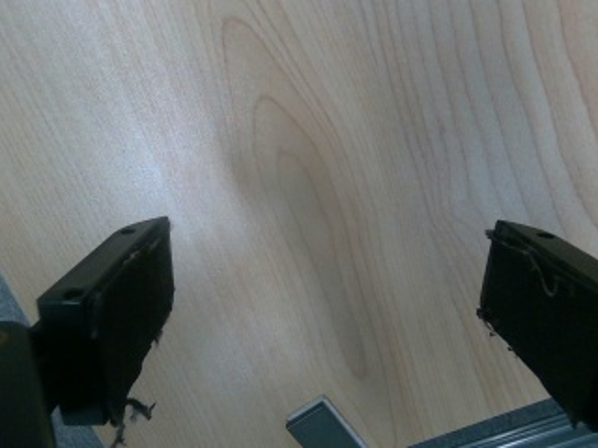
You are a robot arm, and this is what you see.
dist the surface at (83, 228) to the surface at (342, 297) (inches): 4.3
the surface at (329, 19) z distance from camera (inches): 5.8
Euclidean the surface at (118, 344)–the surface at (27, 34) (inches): 5.2
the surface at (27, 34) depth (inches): 5.6
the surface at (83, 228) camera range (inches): 6.3
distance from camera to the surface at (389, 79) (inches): 6.0
